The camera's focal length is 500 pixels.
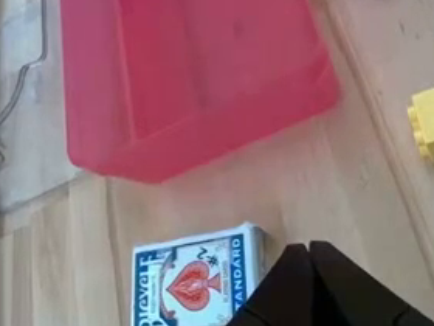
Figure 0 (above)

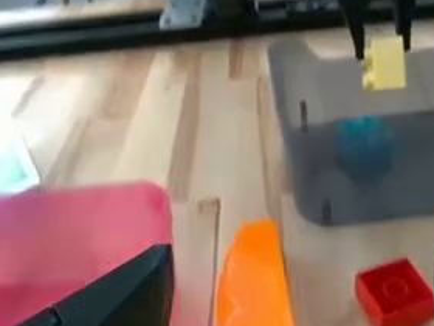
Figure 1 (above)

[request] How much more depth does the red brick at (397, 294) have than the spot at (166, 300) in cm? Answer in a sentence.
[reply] How much farther the red brick at (397, 294) is than the spot at (166, 300) from the camera: 15.9 centimetres.
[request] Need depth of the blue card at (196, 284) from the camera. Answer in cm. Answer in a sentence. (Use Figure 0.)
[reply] Looking through the camera, the blue card at (196, 284) is about 32.1 centimetres away.
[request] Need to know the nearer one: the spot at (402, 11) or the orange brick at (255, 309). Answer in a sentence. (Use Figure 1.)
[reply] For the spot at (402, 11) versus the orange brick at (255, 309), closer to the camera is the orange brick at (255, 309).
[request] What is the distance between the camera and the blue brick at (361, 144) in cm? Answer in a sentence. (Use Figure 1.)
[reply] The distance between the lens and the blue brick at (361, 144) is 28.1 centimetres.
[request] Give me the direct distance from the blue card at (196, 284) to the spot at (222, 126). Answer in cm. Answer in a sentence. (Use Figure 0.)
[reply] The blue card at (196, 284) and the spot at (222, 126) sit about 10.3 centimetres from each other.
